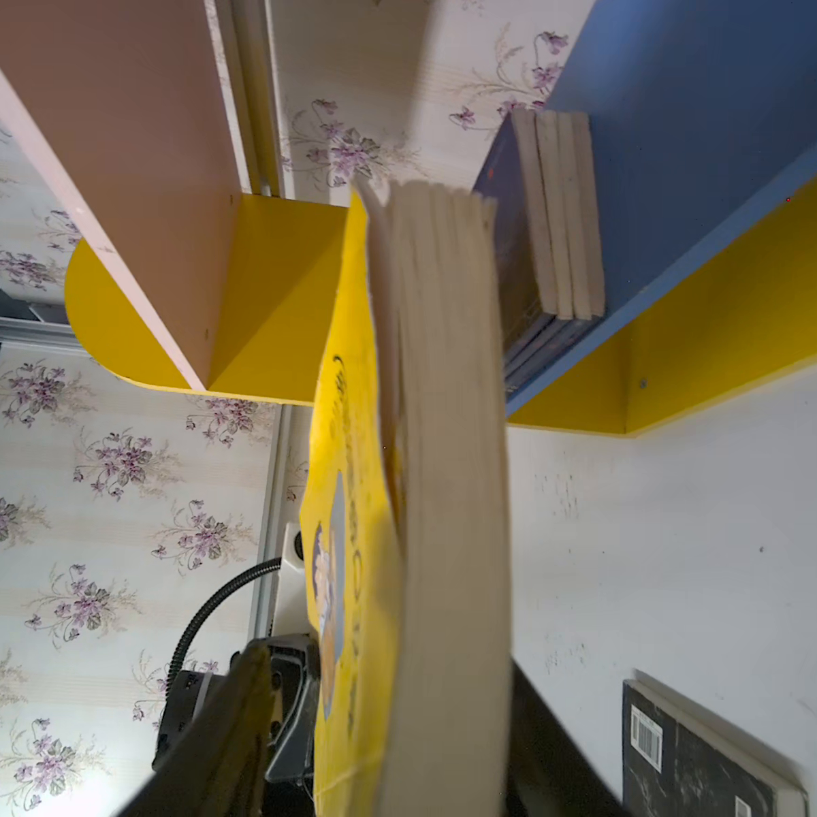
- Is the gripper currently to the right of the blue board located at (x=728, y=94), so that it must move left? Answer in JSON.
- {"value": false}
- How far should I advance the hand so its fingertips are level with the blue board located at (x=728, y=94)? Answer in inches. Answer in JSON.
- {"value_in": 5.8}
